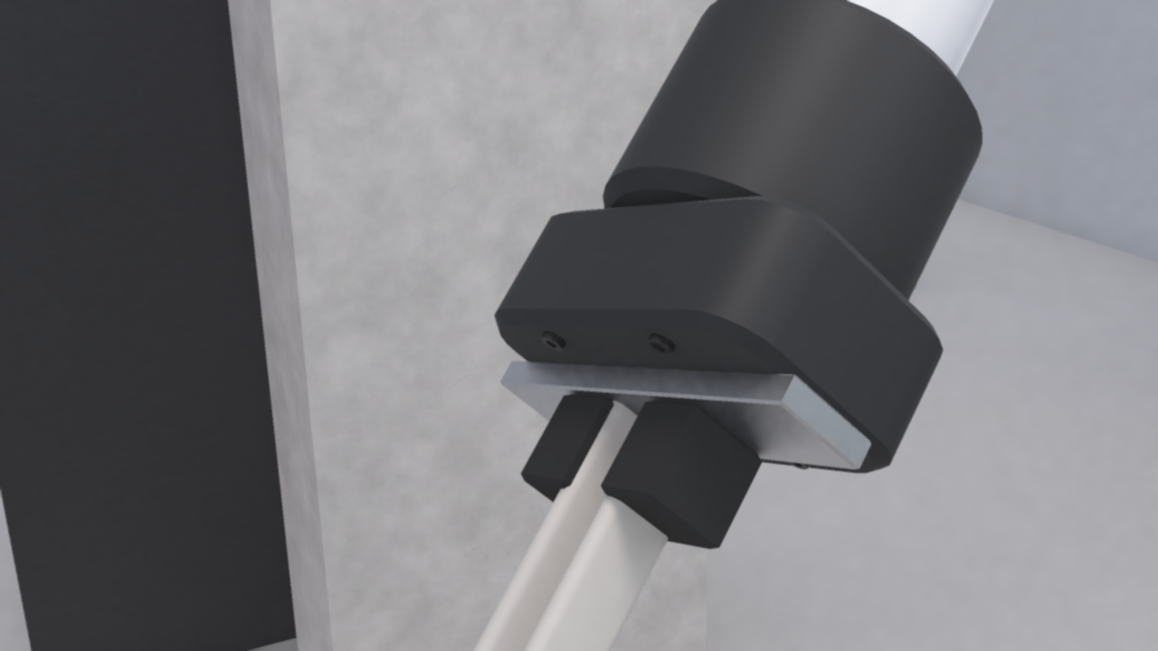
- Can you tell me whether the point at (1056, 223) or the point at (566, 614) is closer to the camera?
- Between the point at (1056, 223) and the point at (566, 614), the one closer to the camera is the point at (566, 614).
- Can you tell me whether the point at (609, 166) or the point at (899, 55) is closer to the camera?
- Between the point at (609, 166) and the point at (899, 55), the one closer to the camera is the point at (899, 55).
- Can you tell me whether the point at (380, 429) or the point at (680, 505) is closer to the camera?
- Between the point at (380, 429) and the point at (680, 505), the one closer to the camera is the point at (680, 505).
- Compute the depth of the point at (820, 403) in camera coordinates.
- The point at (820, 403) is at a depth of 11.2 inches.
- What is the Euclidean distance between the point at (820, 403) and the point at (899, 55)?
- The distance separating the point at (820, 403) and the point at (899, 55) is roughly 2.9 inches.
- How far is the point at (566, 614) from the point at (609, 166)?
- The Euclidean distance from the point at (566, 614) to the point at (609, 166) measures 56.9 inches.
